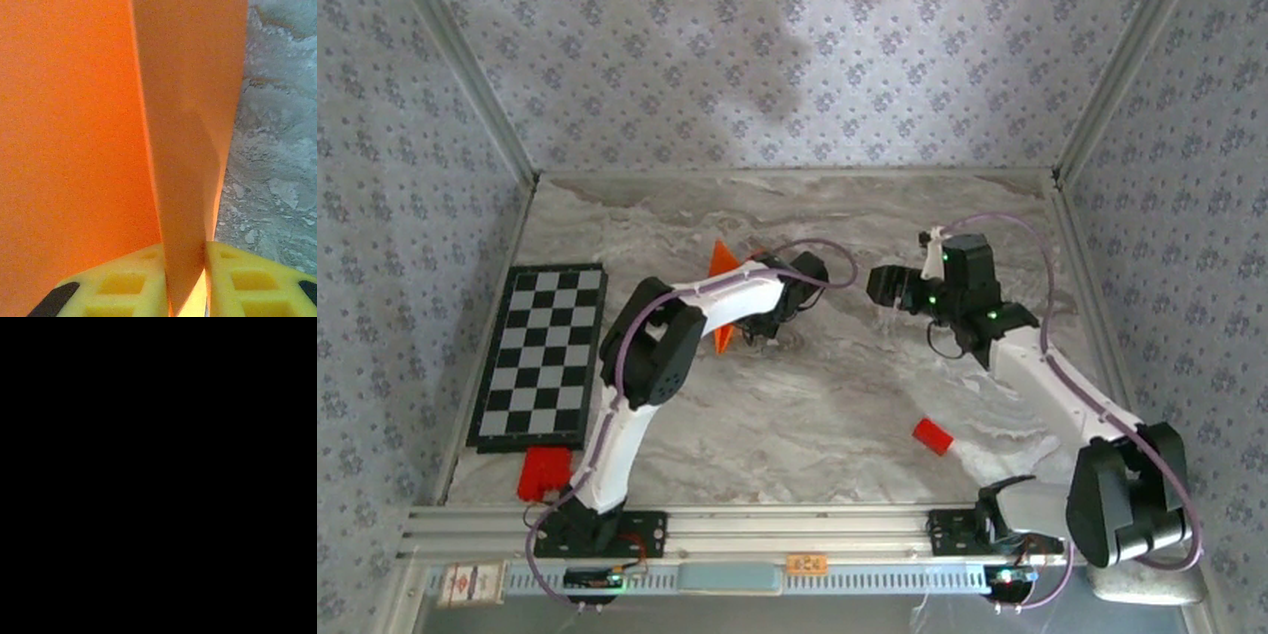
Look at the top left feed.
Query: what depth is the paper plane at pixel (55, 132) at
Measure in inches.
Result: About 4.7 inches.
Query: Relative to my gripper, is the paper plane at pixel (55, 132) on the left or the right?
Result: Left, judging by the image.
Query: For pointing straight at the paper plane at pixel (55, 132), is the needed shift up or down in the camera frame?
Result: Shift up, then it points at the paper plane at pixel (55, 132).
